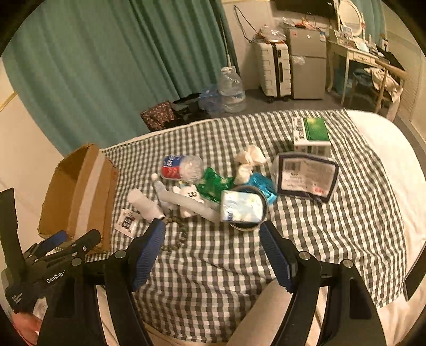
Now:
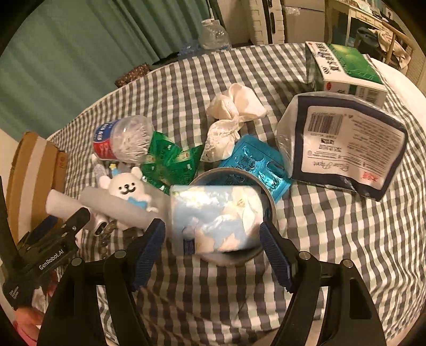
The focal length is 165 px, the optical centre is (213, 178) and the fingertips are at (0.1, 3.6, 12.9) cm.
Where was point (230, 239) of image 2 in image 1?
[248, 215]
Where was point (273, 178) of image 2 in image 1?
[268, 193]
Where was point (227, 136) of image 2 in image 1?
[247, 172]
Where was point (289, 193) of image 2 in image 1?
[276, 200]
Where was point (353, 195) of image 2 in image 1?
[311, 201]
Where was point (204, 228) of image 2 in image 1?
[237, 209]
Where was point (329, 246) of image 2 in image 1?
[297, 225]
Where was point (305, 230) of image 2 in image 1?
[283, 216]
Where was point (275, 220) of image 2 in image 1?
[268, 212]
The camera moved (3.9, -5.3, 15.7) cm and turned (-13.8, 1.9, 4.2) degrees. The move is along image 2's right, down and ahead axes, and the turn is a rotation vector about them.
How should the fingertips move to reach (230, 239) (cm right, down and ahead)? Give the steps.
In image 1: (248, 215)
Lens distortion: small
Without the rotation = (248, 215) rotated by (13.8, -1.9, -4.2) degrees = (243, 172)
Parallax in y = 172 - 239 = -67 px
Pixels from centre = 172 - 178 = -6 px
Depth = (focal length * move down - pixels from centre * move ahead) / parallax = (165 * (-5.3) - (-6) * 15.7) / (-67) = (-874.5 - (-94.2)) / (-67) = -780.3 / (-67) = 11.6 cm
Right of the camera ≈ 1.3 cm
Down from the camera ≈ 4.5 cm
From the fingertips = (right, down, depth) - fingertips = (1.3, 4.5, 11.6) - (0.1, 3.6, 12.9) = (1.2, 0.9, -1.3) cm
Between the fingers? yes
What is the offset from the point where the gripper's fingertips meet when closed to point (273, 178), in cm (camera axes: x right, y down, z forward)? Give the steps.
In image 1: (268, 193)
Lens distortion: small
Without the rotation = (268, 193) rotated by (13.8, -1.9, -4.2) degrees = (262, 149)
Parallax in y = 149 - 178 = -29 px
Pixels from centre = 149 - 178 = -29 px
Depth = (focal length * move down - pixels from centre * move ahead) / parallax = (165 * (-5.3) - (-29) * 15.7) / (-29) = (-874.5 - (-455.3)) / (-29) = -419.2 / (-29) = 14.5 cm
Right of the camera ≈ 5.6 cm
Down from the camera ≈ 0.0 cm
From the fingertips = (right, down, depth) - fingertips = (5.6, 0.0, 14.5) - (0.1, 3.6, 12.9) = (5.5, -3.6, 1.6) cm
Between the fingers? no
